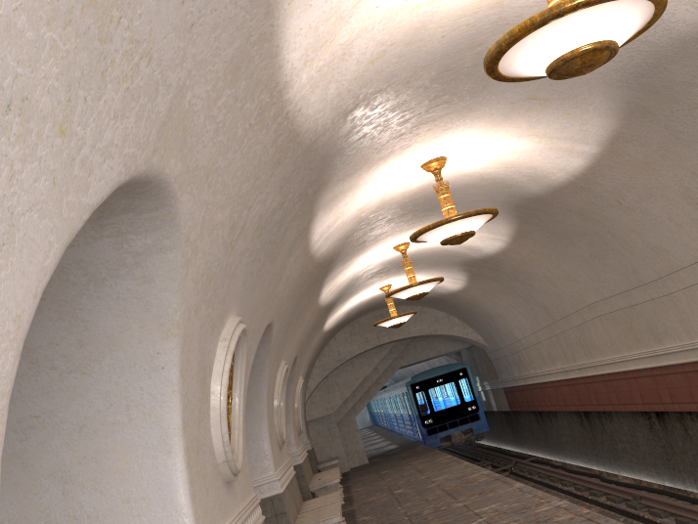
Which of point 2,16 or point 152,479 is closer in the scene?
point 2,16

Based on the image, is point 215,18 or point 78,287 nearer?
point 215,18

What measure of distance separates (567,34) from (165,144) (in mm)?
2120

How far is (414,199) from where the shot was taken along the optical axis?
11104 millimetres

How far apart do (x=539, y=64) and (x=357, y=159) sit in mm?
3352

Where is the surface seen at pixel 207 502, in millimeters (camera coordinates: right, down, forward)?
(-872, 1492, 5381)

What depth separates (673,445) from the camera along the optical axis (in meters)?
13.0

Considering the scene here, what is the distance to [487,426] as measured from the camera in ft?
89.8

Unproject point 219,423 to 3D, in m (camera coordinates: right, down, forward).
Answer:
(-0.88, 1.11, 5.96)

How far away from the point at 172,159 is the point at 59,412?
1.84 m

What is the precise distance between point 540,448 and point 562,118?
15.4 metres

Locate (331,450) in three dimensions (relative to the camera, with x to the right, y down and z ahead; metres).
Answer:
(-0.48, 5.36, 24.64)

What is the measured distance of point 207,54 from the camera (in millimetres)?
3488

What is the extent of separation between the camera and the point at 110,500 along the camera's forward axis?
4.81 meters

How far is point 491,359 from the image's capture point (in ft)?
79.7

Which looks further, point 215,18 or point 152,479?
point 152,479

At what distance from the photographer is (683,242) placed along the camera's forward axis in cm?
986

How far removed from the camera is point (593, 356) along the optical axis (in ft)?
49.9

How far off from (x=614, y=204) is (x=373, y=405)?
151 feet

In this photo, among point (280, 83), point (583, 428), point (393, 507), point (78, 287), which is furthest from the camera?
point (583, 428)

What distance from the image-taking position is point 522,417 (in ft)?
76.3

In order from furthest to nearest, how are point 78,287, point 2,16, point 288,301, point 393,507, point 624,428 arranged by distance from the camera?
point 624,428 > point 393,507 > point 288,301 > point 78,287 > point 2,16

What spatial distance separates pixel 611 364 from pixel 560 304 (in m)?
1.56
